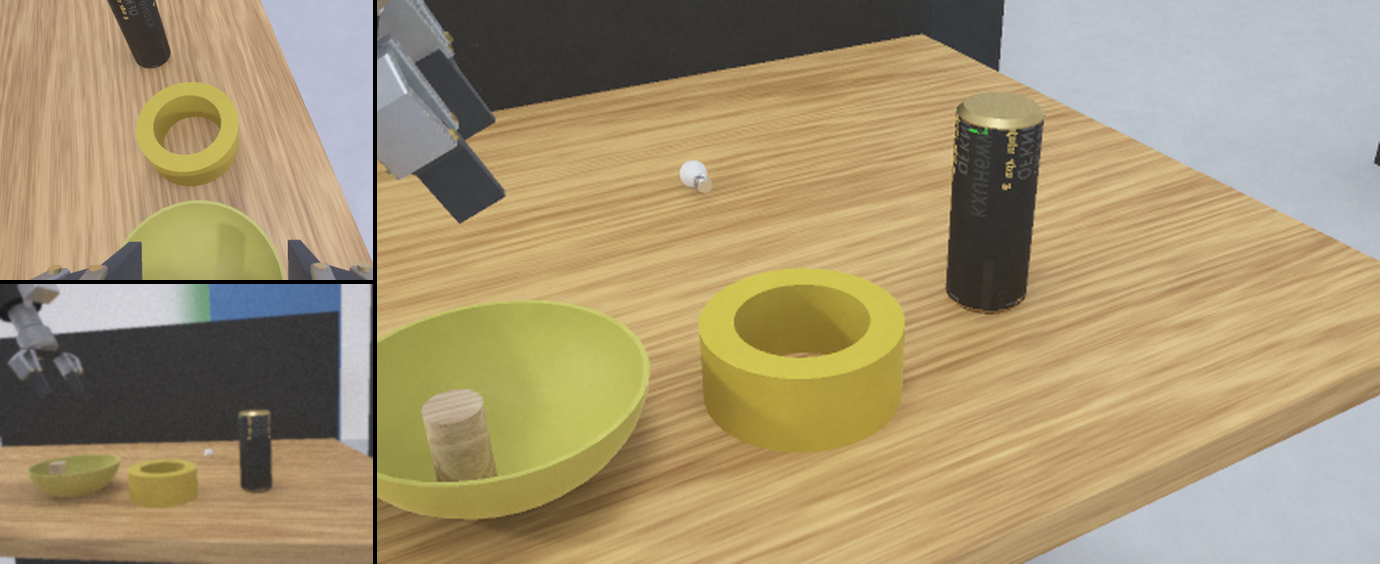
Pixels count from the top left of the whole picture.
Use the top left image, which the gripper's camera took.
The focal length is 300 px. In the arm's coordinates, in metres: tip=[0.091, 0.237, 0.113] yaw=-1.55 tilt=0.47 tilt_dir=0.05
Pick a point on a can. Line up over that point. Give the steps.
Can: pixel (143, 31)
Spot straight below the gripper: (228, 275)
Error right in the picture ≈ -0.098 m
Error up in the picture ≈ 0.272 m
Picture right, in the arm's axes = (cos(yaw), sin(yaw)) = (cos(-1.55), sin(-1.55)) = (0.021, -1.000)
Picture up, in the arm's axes = (-sin(yaw), cos(yaw)) = (1.000, 0.021)
Move = error right × picture right + error up × picture up = -0.098 × (0.021, -1.000) + 0.272 × (1.000, 0.021) = (0.270, 0.104) m
New position = tip + move = (0.091, 0.237) + (0.270, 0.104) = (0.361, 0.341) m
Distance to move = √(0.270² + 0.104²) = 0.289 m
Lined up already (within 0.02 m)? 0.289 ≥ 0.02, so no
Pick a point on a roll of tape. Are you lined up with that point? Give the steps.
Roll of tape: pixel (178, 109)
Spot straight below the gripper: (228, 275)
Error right in the picture ≈ -0.058 m
Error up in the picture ≈ 0.188 m
Picture right, in the arm's axes = (cos(yaw), sin(yaw)) = (cos(-1.55), sin(-1.55)) = (0.021, -1.000)
Picture up, in the arm's axes = (-sin(yaw), cos(yaw)) = (1.000, 0.021)
Move = error right × picture right + error up × picture up = -0.058 × (0.021, -1.000) + 0.188 × (1.000, 0.021) = (0.187, 0.062) m
New position = tip + move = (0.091, 0.237) + (0.187, 0.062) = (0.278, 0.299) m
Distance to move = √(0.187² + 0.062²) = 0.197 m
Lined up (within 0.02 m)? 0.197 ≥ 0.02, so no
